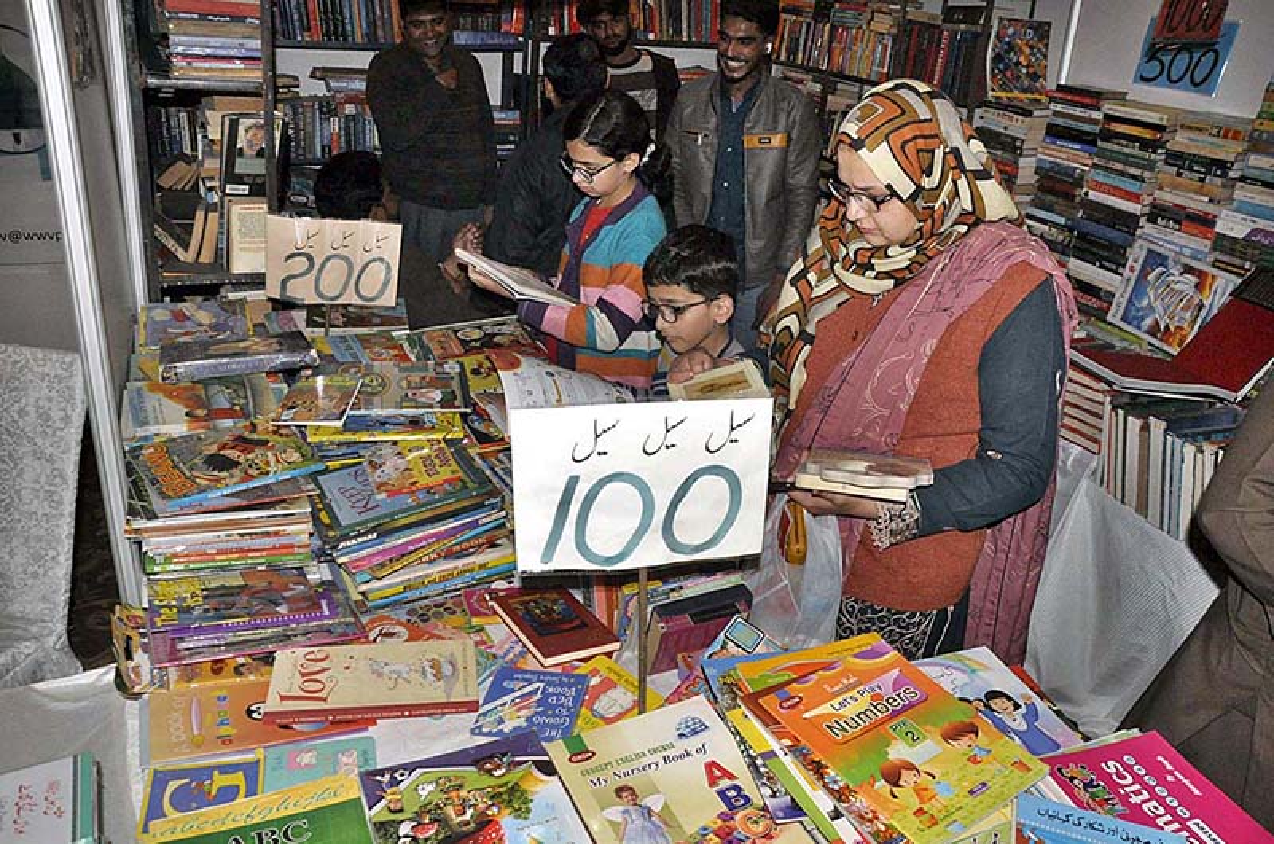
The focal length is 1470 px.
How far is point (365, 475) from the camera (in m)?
2.420
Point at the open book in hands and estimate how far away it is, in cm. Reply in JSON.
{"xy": [862, 473], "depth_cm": 200.9}
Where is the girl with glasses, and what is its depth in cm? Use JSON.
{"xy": [604, 244], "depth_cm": 285.4}
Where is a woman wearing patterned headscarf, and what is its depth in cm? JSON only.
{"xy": [927, 376], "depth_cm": 212.1}
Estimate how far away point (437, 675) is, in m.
2.099
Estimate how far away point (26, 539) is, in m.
2.490
